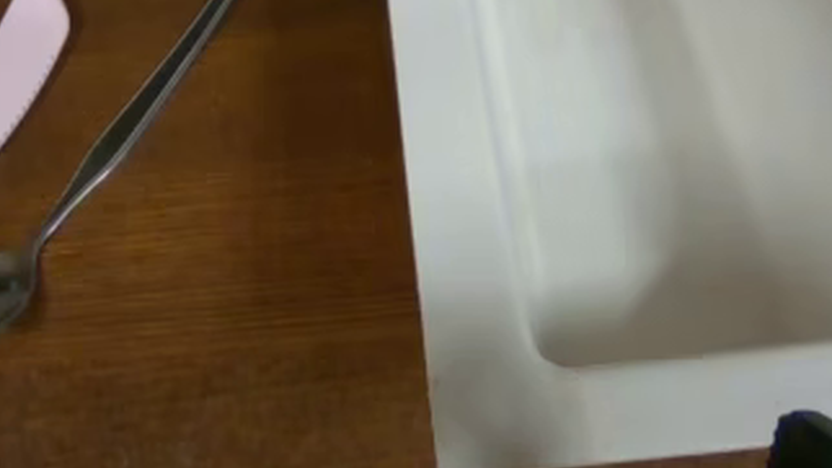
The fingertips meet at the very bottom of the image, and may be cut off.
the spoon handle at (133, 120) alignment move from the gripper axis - 0.068 m left and 0.021 m down
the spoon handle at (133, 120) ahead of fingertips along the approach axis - 0.147 m
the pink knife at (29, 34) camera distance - 0.255 m
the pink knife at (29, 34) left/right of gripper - Left
